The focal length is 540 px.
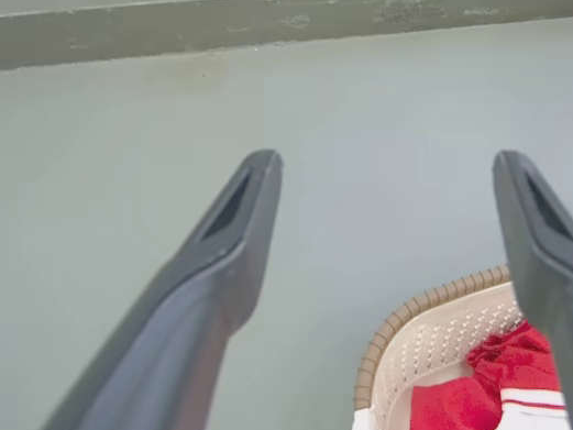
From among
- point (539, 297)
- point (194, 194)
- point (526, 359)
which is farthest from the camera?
point (194, 194)

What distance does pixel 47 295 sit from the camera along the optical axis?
508 mm

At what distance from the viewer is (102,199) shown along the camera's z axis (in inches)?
21.51

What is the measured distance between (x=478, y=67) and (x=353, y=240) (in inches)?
10.28

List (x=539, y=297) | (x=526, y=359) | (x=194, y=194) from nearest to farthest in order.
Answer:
(x=539, y=297) < (x=526, y=359) < (x=194, y=194)

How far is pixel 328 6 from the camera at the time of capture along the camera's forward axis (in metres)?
0.576

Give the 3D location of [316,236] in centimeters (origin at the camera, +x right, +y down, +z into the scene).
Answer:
(2.8, 1.9, 51.0)

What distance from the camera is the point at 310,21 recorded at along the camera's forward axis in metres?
0.595

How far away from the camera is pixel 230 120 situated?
577 mm

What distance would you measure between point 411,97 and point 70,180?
358 mm

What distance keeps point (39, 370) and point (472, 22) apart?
0.565 meters

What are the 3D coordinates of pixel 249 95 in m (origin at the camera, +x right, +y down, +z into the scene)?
(-0.041, -0.132, 0.590)

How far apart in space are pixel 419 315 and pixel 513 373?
11.2 centimetres

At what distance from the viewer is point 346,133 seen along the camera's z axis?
21.94 inches

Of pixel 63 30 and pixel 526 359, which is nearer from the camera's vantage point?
pixel 526 359

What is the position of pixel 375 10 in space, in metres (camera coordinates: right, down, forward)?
(0.100, -0.234, 0.585)

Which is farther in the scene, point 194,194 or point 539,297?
point 194,194

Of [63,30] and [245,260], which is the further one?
[63,30]

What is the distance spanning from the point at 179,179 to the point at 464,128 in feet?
0.978

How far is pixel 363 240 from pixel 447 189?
100mm

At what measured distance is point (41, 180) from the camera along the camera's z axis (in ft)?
1.841

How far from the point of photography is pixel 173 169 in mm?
555

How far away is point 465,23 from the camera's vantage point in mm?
609
